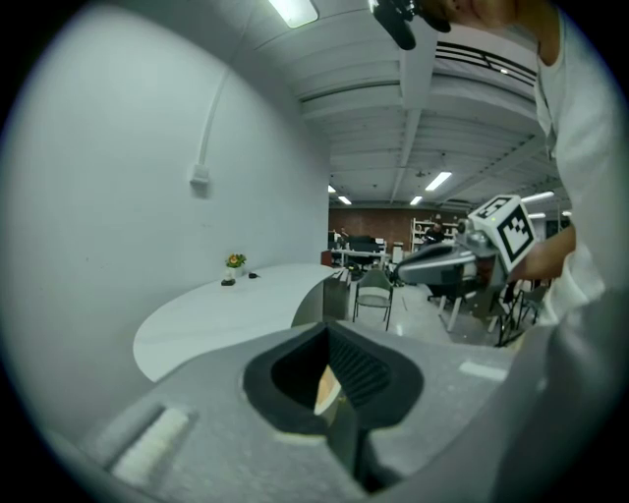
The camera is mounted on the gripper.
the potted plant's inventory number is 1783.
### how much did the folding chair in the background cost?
can't tell from the photo

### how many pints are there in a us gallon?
there are 8 pints in a us gallon.

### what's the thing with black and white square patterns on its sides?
a marker cube

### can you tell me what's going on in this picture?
it's a fisheye view from a gripper in a workspace, with a white table against a plain wall, a person in a white top holding a device with a black and white marker cube on the right, and chairs and shelves in the background.

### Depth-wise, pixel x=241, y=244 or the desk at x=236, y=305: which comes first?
desk at x=236, y=305

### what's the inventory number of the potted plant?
1783

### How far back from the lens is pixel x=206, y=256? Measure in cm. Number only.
70

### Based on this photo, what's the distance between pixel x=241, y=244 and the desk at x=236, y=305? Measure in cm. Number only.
49

